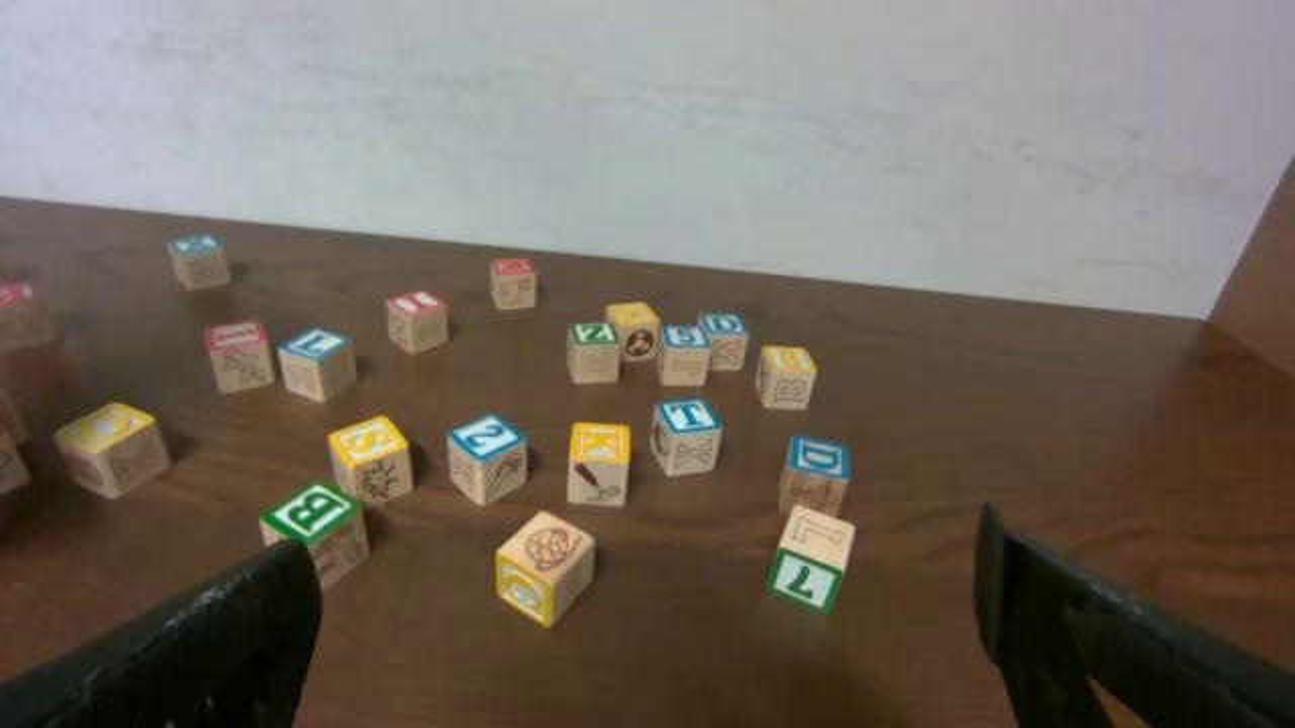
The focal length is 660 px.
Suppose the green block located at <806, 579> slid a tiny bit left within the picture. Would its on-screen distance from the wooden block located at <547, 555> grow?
no
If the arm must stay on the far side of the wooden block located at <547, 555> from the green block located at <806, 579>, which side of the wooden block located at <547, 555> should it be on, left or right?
left
